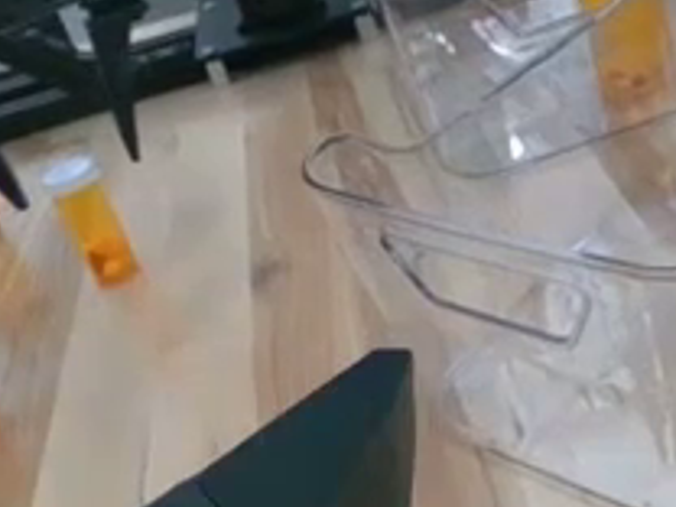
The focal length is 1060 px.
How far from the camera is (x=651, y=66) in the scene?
0.510 m

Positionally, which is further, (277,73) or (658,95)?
(277,73)

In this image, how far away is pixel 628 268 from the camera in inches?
9.88

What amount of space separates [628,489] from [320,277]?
0.684 feet

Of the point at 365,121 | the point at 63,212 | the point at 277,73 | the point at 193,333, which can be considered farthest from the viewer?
the point at 277,73

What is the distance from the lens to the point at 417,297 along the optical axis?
33.0 centimetres

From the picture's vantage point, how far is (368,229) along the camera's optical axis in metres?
0.319

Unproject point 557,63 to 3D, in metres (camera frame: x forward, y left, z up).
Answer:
(0.523, -0.111, 0.095)

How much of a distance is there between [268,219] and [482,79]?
13.3 cm

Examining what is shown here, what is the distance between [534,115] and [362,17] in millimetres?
263

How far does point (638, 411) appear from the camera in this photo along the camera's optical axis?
0.934ft

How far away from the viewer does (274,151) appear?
62.1 centimetres

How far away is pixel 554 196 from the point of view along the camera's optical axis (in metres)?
0.491

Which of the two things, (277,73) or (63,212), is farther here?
(277,73)

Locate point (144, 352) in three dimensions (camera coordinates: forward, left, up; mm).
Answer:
(479, 81, -42)

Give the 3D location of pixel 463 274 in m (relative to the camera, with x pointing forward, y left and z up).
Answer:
(0.301, -0.036, -0.006)

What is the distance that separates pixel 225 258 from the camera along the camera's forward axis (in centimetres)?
53.0

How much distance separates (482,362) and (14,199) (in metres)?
0.295

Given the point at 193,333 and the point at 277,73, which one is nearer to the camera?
the point at 193,333

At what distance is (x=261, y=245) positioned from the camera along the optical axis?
530 mm

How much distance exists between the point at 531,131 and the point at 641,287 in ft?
0.919

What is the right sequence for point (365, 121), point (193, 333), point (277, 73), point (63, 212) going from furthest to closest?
point (277, 73) > point (365, 121) > point (63, 212) > point (193, 333)

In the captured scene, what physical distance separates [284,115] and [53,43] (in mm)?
199
